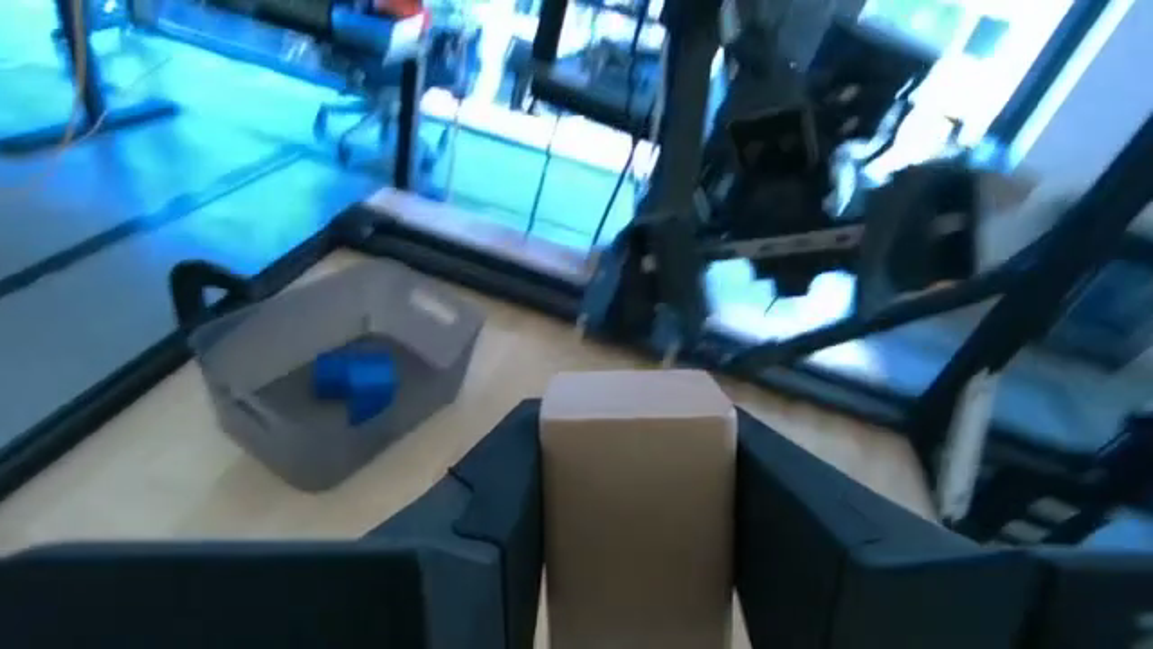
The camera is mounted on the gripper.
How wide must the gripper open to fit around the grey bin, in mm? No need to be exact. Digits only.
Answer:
229
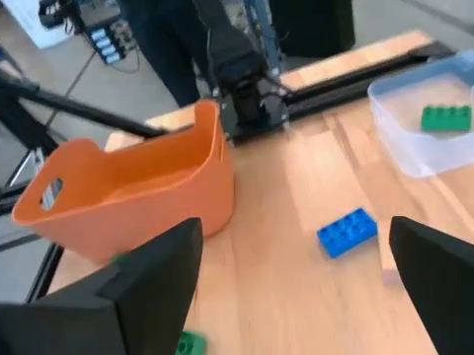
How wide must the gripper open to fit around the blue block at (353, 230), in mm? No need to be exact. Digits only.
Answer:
34
